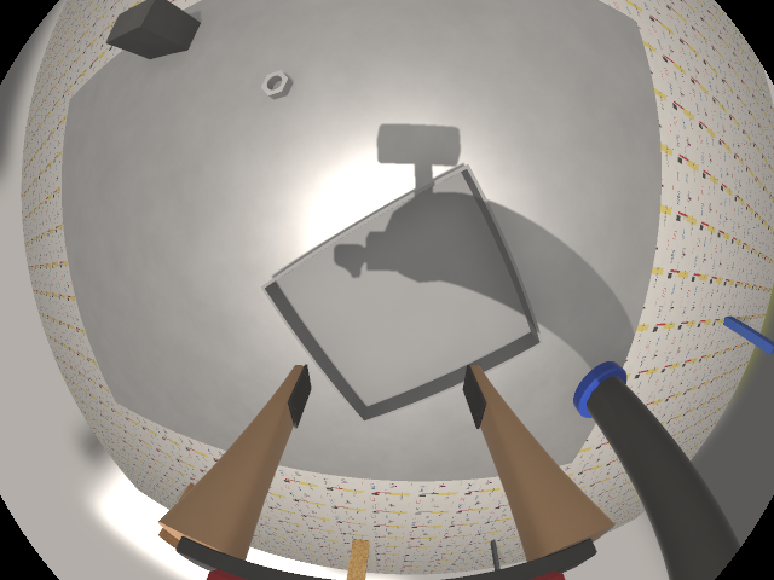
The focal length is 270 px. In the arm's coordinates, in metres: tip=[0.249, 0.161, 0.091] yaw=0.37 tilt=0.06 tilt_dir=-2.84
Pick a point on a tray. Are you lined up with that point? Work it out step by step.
Tray: at (409, 300)
Spot straight below the gripper: (395, 288)
Offset right in the image ≈ 0.013 m
Offset up in the image ≈ -0.011 m
Image right, in the arm's axes = (cos(yaw), sin(yaw)) = (cos(0.37), sin(0.37)) = (0.932, 0.362)
Image up, in the arm's axes = (-sin(yaw), cos(yaw)) = (-0.362, 0.932)
Move = offset right × image right + offset up × image up = 0.013 × (0.932, 0.362) + (-0.011) × (-0.362, 0.932) = (0.016, -0.006) m
Target = tip + move = (0.249, 0.161) + (0.016, -0.006) = (0.265, 0.155) m
Length of the move = √(0.016² + (-0.006)²) = 0.017 m
Lined up (within 0.02 m)? 0.017 < 0.02, so yes
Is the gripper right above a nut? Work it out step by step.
Nut: at (275, 80)
Spot straight below the gripper: (395, 288)
Offset right in the image ≈ -0.121 m
Offset up in the image ≈ 0.216 m
Image right, in the arm's axes = (cos(yaw), sin(yaw)) = (cos(0.37), sin(0.37)) = (0.932, 0.362)
Image up, in the arm's axes = (-sin(yaw), cos(yaw)) = (-0.362, 0.932)
Move = offset right × image right + offset up × image up = -0.121 × (0.932, 0.362) + 0.216 × (-0.362, 0.932) = (-0.191, 0.158) m
Target = tip + move = (0.249, 0.161) + (-0.191, 0.158) = (0.058, 0.319) m
Length of the move = √((-0.191)² + 0.158²) = 0.248 m
Lined up (within 0.02 m)? 0.248 ≥ 0.02, so no
